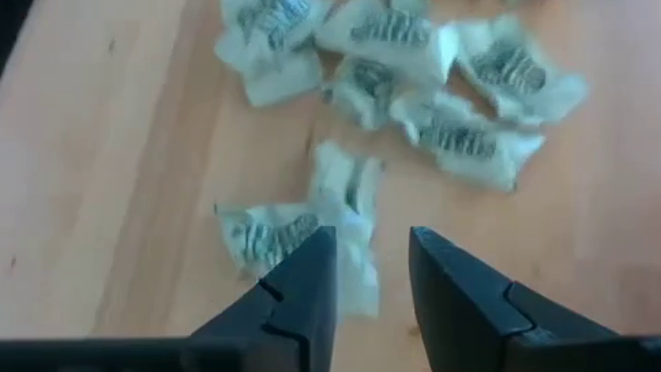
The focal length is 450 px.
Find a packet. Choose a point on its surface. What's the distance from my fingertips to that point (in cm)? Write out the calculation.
Where the fingertips would meet: pixel (384, 251), depth ≈ 10.9 cm
Packet: pixel (536, 93), depth ≈ 16.5 cm
Forward = object depth - fingertip depth = 16.5 - 10.9 = 5.6 cm
Right of the fingertips ≈ 6.2 cm
Down from the fingertips ≈ -4.9 cm
Distance = √(forward² + right² + down²) = √(5.6² + 6.2² + (-4.9)²) = 9.7 cm
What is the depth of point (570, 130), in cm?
16.5
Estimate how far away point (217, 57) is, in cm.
18.0
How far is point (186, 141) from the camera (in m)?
0.17
